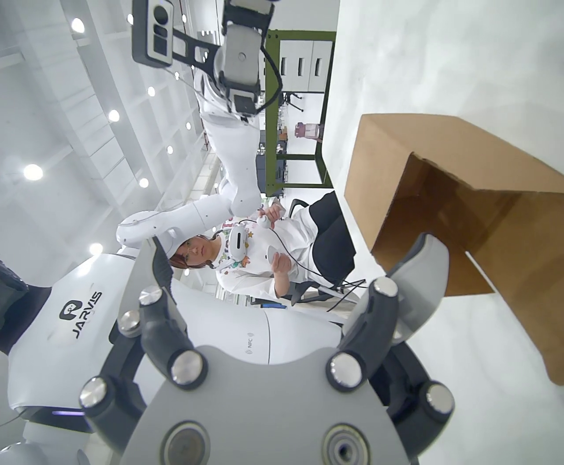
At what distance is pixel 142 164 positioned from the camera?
16.434ft

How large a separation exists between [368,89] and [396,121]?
213mm

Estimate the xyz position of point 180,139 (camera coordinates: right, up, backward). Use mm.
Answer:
(-2884, 2502, -6186)

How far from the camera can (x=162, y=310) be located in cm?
7.3

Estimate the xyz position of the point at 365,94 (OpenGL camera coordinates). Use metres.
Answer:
(0.139, 0.199, -0.313)

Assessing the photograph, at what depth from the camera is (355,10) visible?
31.8cm

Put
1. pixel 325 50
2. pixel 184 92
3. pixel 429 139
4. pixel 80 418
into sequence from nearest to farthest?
pixel 429 139 < pixel 80 418 < pixel 325 50 < pixel 184 92

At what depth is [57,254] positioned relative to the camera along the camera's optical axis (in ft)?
11.146

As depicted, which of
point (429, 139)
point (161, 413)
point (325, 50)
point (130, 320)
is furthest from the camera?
point (325, 50)

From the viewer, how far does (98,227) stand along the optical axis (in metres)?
3.984

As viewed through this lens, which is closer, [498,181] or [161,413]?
[161,413]

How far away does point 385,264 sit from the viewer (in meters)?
0.151

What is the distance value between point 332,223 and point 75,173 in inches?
197.45

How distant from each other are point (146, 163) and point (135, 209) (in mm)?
1170

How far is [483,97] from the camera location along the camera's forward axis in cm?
13.1

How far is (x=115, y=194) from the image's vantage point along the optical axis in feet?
14.063

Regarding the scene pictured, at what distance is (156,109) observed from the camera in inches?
207.21

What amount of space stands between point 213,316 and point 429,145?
433 mm

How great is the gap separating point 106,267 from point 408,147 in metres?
0.478

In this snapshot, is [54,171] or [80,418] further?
[54,171]

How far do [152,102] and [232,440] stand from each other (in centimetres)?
671.3

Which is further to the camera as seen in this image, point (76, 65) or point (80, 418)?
point (76, 65)

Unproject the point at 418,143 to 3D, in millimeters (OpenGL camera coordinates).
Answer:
(81, 44, -113)
